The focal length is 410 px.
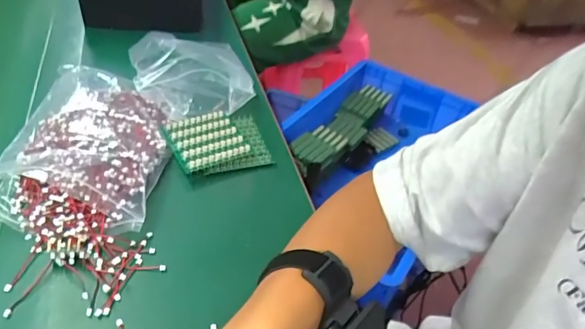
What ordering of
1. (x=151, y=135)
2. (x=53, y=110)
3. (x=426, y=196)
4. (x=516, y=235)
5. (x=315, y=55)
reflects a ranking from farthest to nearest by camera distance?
1. (x=315, y=55)
2. (x=53, y=110)
3. (x=151, y=135)
4. (x=426, y=196)
5. (x=516, y=235)

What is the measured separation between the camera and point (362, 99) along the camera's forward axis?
1.192 metres

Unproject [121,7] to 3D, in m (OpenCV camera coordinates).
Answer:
(-0.279, -0.255, 0.674)

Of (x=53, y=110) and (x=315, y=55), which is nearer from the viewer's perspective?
(x=53, y=110)

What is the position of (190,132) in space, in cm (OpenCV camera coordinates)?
(-11.9, -3.8, 48.6)

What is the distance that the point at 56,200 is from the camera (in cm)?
39.1

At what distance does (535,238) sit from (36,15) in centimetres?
119.9

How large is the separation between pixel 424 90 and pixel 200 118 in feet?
2.799

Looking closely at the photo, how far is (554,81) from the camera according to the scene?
281mm

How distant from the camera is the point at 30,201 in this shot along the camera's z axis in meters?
0.394

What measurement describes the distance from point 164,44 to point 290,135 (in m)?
0.530

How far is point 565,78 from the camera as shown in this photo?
0.275 m

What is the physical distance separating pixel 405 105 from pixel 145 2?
2.722 feet

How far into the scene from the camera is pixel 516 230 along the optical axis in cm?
30.4

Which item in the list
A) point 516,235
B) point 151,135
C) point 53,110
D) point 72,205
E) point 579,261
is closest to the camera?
point 579,261

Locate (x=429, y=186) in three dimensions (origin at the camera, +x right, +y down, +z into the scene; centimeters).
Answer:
(11.3, 1.8, 34.2)

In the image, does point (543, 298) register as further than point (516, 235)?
No

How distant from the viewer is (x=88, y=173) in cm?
39.4

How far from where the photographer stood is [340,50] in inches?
58.68

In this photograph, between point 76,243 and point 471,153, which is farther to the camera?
point 76,243

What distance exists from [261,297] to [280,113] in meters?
1.104

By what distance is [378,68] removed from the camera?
1.236 m

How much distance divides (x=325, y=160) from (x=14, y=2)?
2.924 ft
